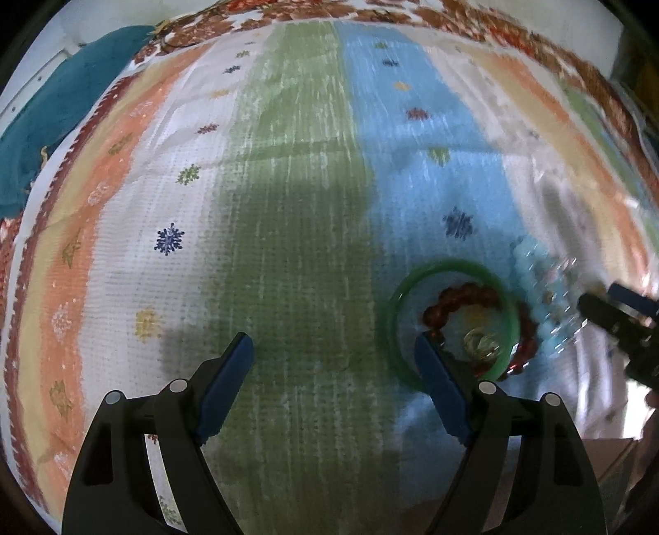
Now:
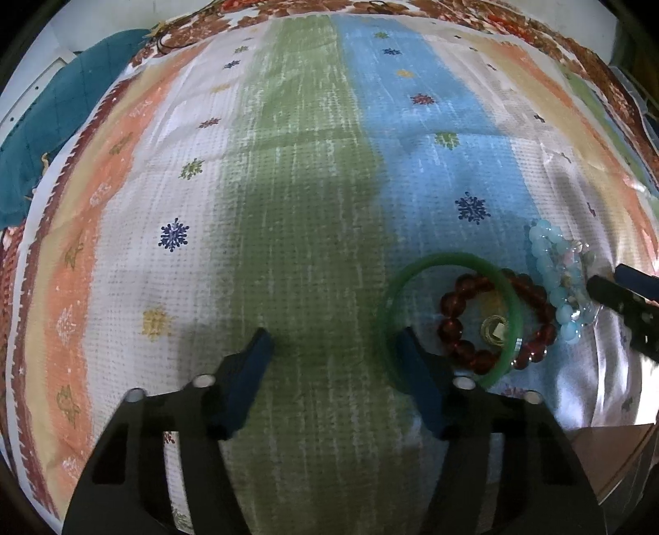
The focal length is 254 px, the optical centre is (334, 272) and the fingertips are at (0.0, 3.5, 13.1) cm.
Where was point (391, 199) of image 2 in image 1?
[381, 214]
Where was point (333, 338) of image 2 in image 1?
[320, 345]
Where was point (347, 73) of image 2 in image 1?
[345, 84]
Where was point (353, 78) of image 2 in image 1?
[350, 89]
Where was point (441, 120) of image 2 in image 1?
[434, 136]
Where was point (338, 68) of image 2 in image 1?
[337, 78]
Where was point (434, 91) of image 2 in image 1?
[429, 106]
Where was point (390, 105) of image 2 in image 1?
[385, 119]
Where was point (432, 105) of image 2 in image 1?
[426, 120]
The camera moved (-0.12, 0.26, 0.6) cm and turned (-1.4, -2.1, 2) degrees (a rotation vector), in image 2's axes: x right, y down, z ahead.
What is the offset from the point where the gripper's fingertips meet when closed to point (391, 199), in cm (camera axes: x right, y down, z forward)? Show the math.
Match in image 1: (381, 214)
Lens distortion: small
Without the rotation = (381, 214) rotated by (1.4, 2.1, -2) degrees = (389, 205)
Parallax in y = 205 - 199 = 6 px, too small to triangulate
Depth ≈ 14.0 cm
Right of the camera ≈ 3.3 cm
Down from the camera ≈ -4.2 cm
Offset = (right, down, depth) - fingertips = (3.3, -4.2, 14.0) - (0.0, 3.5, 13.1) = (3.3, -7.7, 0.9) cm
Would closing now pinch that exact spot? no
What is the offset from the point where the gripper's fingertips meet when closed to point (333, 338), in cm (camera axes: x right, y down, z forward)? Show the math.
Match in image 1: (320, 345)
Lens distortion: small
Without the rotation = (320, 345) rotated by (1.4, 2.1, -2) degrees = (332, 339)
Parallax in x = 332 - 333 = -1 px, too small to triangulate
Depth ≈ 11.5 cm
Right of the camera = (x - centre x) * depth / focal length = (333 - 334) * 11.5 / 254 = 0.0 cm
Down from the camera = (y - centre y) * depth / focal length = (338 - 272) * 11.5 / 254 = 3.0 cm
Offset = (right, down, depth) - fingertips = (0.0, 3.0, 11.5) - (0.0, 3.5, 13.1) = (0.0, -0.5, -1.6) cm
Would closing now pinch that exact spot? yes
